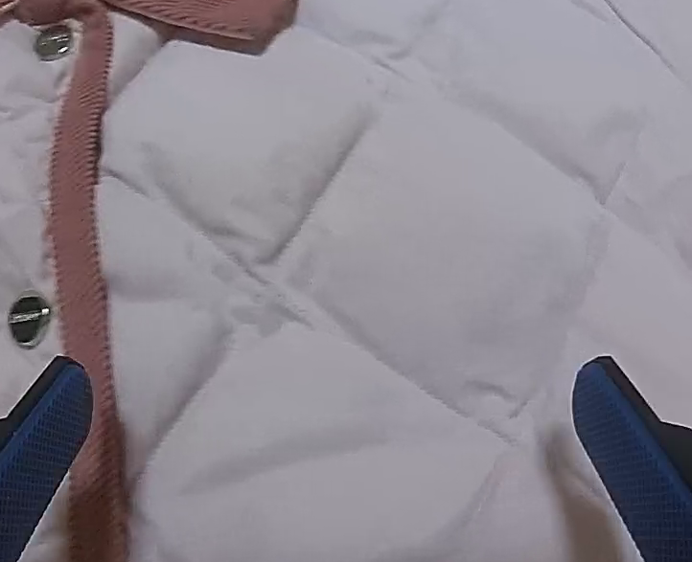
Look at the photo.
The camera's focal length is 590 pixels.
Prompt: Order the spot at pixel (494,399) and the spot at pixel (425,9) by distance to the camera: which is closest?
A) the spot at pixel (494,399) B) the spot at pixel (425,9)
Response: A

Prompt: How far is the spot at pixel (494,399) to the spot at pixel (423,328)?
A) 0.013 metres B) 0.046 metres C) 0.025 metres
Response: C

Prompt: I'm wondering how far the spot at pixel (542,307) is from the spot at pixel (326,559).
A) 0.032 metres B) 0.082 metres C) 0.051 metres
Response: B

